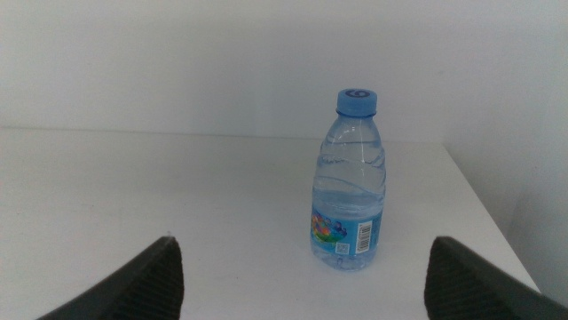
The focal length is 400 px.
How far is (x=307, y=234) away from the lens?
0.437 metres

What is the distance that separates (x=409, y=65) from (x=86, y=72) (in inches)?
19.29

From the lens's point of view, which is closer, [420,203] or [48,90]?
[420,203]

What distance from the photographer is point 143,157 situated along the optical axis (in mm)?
585

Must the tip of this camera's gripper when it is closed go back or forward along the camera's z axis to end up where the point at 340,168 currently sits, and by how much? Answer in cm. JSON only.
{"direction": "forward", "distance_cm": 22.2}

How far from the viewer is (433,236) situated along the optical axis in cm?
43.6

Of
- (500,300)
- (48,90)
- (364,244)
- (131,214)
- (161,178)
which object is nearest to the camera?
(500,300)

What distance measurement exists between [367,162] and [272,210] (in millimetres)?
172

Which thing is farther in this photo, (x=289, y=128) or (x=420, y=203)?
(x=289, y=128)

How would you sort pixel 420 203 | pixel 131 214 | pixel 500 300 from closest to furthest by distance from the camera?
pixel 500 300, pixel 131 214, pixel 420 203

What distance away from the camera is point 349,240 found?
0.357 meters

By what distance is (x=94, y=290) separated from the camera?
0.280 feet

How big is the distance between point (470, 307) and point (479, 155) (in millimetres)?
614

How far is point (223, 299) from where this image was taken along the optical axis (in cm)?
35.4

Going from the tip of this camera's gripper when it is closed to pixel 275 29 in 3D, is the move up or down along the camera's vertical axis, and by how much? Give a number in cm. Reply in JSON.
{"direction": "up", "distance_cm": 21.8}

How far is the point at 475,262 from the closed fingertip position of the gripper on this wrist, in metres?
0.045

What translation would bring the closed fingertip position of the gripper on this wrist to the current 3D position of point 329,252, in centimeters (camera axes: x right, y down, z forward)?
(3.6, 5.4, 25.2)

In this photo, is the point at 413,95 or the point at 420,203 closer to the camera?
the point at 420,203

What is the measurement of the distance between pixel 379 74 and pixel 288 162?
0.187m

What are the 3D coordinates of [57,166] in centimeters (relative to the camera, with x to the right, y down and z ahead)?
(-30.9, 0.9, 55.1)

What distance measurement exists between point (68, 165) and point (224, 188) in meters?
0.225

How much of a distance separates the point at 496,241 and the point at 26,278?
18.26 inches

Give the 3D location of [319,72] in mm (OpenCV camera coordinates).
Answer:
(54, -131, 600)

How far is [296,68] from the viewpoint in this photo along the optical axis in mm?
600

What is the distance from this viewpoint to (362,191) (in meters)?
0.343

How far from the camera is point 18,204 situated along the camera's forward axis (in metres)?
0.470

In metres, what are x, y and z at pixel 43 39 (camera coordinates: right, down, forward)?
(-0.359, -0.181, 0.604)
